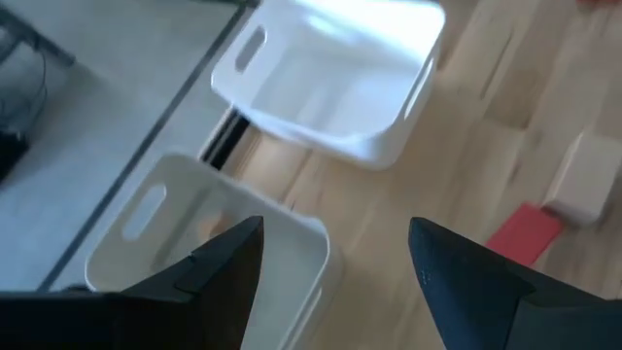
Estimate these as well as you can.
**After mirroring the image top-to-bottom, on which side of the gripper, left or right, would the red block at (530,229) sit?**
right

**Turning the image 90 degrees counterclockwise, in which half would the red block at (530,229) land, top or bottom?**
top

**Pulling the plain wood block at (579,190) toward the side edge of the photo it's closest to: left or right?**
right

